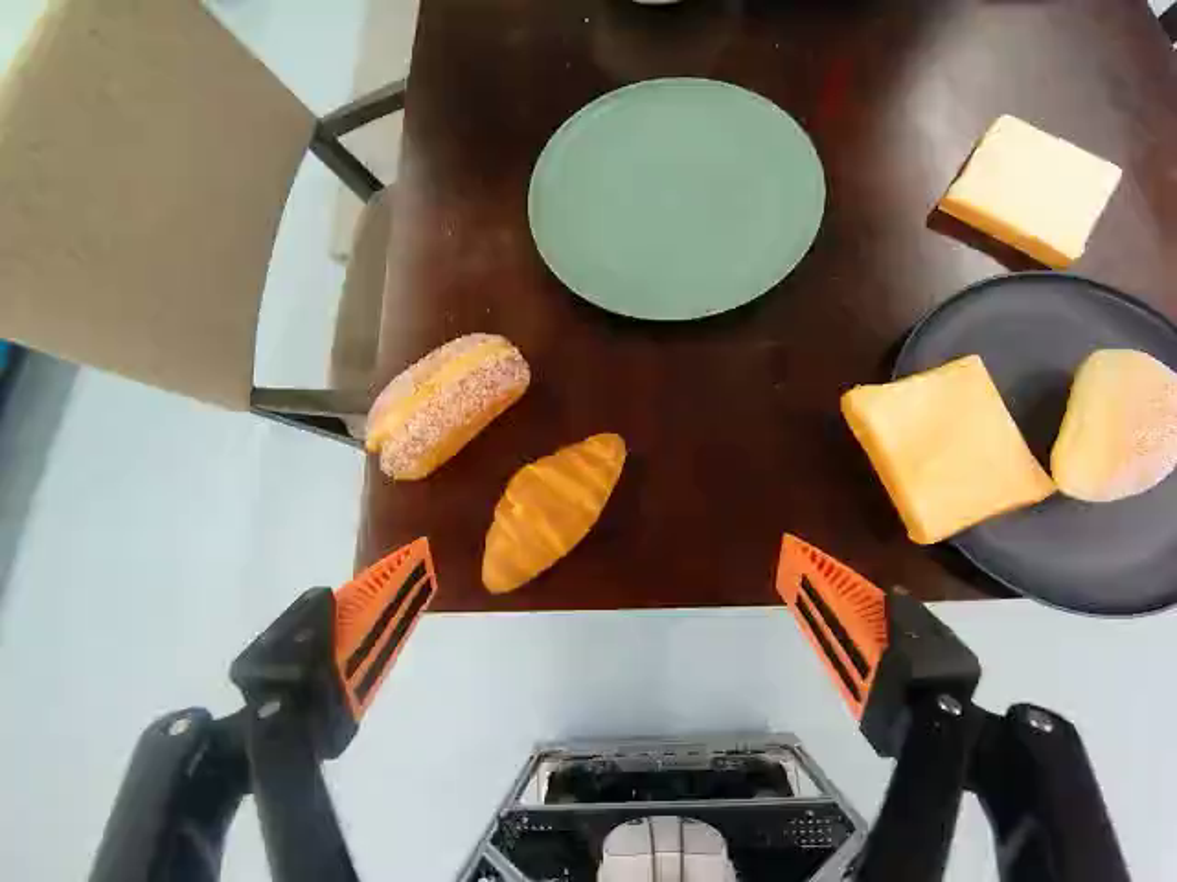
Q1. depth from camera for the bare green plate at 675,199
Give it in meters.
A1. ~0.387 meters

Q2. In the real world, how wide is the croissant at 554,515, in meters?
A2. ~0.066 meters

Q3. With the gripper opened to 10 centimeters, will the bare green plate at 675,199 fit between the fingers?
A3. no

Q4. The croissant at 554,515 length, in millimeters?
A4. ~136 millimeters

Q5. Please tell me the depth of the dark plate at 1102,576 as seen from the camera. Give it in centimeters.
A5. ~28.7 centimeters

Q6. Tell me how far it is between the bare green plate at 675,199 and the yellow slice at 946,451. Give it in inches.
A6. ~11.6 inches

